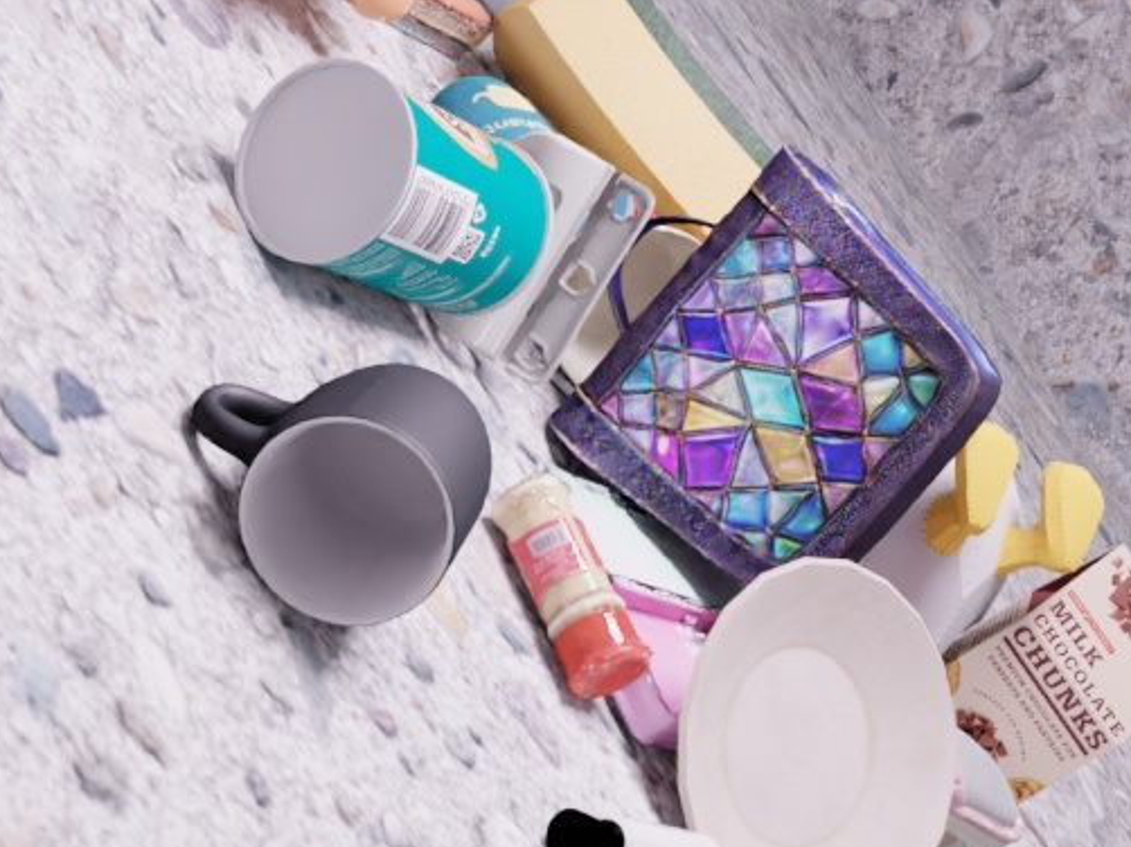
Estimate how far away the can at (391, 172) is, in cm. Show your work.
Endpoints: (241, 136), (545, 239)
Actual span ≈ 16.1 cm
Apparent span = sqrt((545 - 241)^2 + (239 - 136)^2) = 321 px
Focal length ≈ 2070 px
Depth = focal length * actual span / apparent span = 2070 * 16.1 / 321 = 103.8 cm
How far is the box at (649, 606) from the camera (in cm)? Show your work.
Endpoints: (599, 484), (657, 747)
Actual span ≈ 14.6 cm
Apparent span = sqrt((657 - 599)^2 + (747 - 484)^2) = 269 px
Depth = focal length * actual span / apparent span = 2070 * 14.6 / 269 = 112.3 cm
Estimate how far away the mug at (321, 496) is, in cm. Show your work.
Endpoints: (191, 432), (488, 432)
Actual span ≈ 11.9 cm
Apparent span = 488 - 191 = 297 px
Depth = focal length * actual span / apparent span = 2070 * 11.9 / 297 = 82.9 cm
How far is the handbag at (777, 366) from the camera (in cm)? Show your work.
Endpoints: (900, 257), (663, 525)
Actual span ≈ 20.2 cm
Apparent span = sqrt((900 - 663)^2 + (525 - 257)^2) = 358 px
Depth = focal length * actual span / apparent span = 2070 * 20.2 / 358 = 116.8 cm
